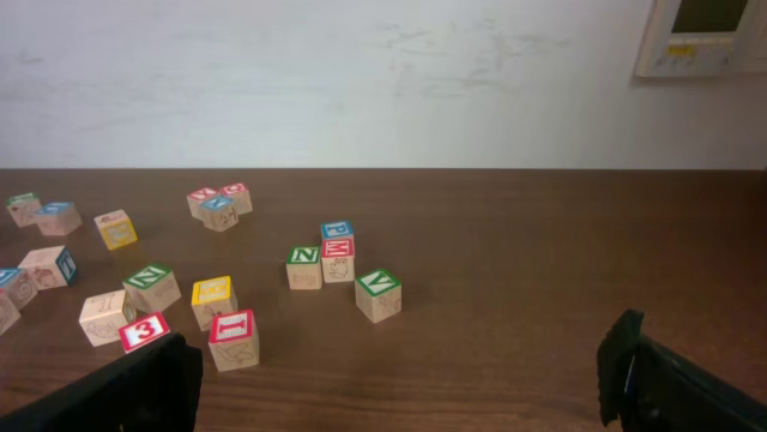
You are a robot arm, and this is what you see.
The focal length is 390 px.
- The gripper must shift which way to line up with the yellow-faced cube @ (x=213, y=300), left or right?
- Left.
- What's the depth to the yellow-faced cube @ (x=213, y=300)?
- 319 mm.
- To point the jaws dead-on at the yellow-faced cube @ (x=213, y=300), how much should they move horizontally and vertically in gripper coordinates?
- Left: 138 mm, then down: 125 mm.
